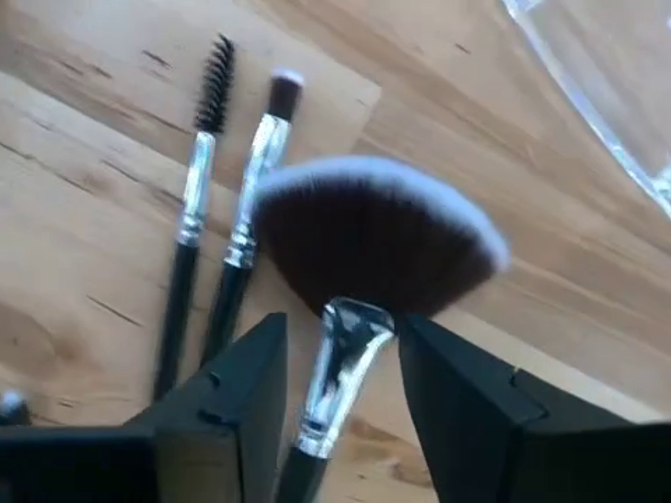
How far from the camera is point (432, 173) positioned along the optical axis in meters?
0.132

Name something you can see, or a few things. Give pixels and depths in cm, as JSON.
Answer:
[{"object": "fan brush", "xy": [372, 252], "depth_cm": 12.5}, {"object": "spoolie", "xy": [190, 225], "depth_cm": 12.4}, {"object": "small round-tipped brush", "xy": [259, 161], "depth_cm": 12.4}]

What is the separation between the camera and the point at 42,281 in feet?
0.392

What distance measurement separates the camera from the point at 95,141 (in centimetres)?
11.7

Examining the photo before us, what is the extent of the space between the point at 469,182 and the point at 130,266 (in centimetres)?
9.9

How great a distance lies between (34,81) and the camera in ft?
0.369

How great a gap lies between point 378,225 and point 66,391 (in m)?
0.100

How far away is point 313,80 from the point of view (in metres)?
0.123

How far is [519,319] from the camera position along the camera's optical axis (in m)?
0.142

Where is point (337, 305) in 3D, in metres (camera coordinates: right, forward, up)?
(0.000, 0.127, -0.015)

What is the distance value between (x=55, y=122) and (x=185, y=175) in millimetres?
36

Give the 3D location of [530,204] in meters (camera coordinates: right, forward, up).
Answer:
(0.057, 0.138, 0.014)

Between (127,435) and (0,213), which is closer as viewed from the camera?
(127,435)

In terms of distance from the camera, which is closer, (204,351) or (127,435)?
(127,435)

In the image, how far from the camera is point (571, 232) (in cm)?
14.1

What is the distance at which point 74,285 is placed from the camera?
12.1 cm

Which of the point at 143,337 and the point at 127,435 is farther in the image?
the point at 143,337
